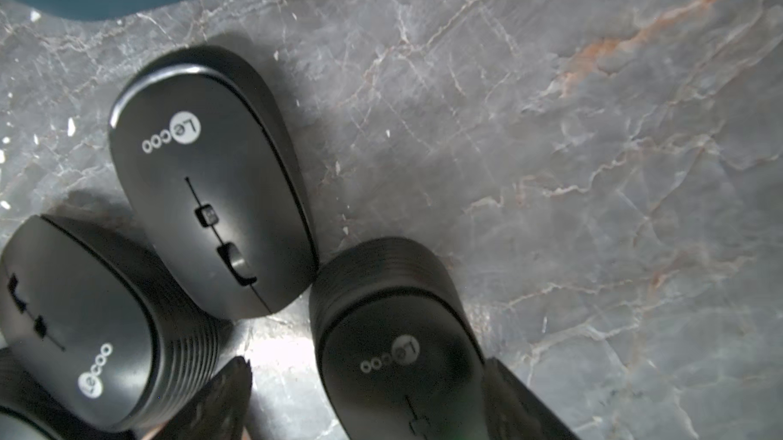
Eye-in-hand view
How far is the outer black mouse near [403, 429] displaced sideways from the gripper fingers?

1.1 cm to the right.

